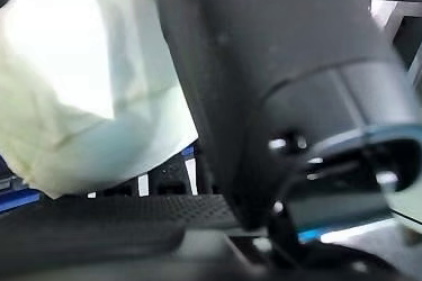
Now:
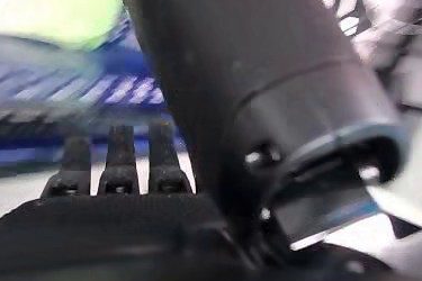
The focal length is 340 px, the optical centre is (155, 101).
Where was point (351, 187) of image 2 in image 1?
on the gripper
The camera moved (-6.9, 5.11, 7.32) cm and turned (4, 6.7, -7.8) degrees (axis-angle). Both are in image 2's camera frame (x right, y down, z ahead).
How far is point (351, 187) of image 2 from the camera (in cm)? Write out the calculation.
Same point in image 1: it moves with the camera, so can't triangulate
Depth ~ 5.9 cm
